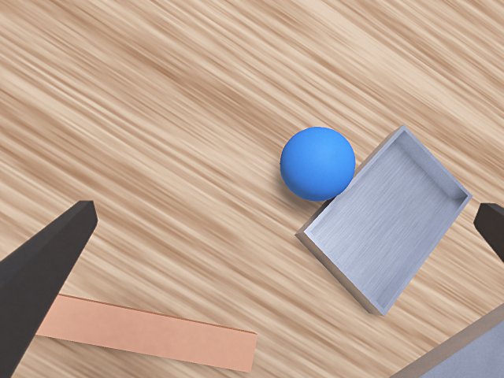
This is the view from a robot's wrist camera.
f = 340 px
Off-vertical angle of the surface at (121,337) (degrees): 90
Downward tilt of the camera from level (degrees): 71
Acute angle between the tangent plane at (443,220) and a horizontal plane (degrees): 89
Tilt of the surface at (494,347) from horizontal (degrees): 0
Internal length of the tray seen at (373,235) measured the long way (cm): 9.0
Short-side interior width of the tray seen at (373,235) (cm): 5.5
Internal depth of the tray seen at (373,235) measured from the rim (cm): 1.2
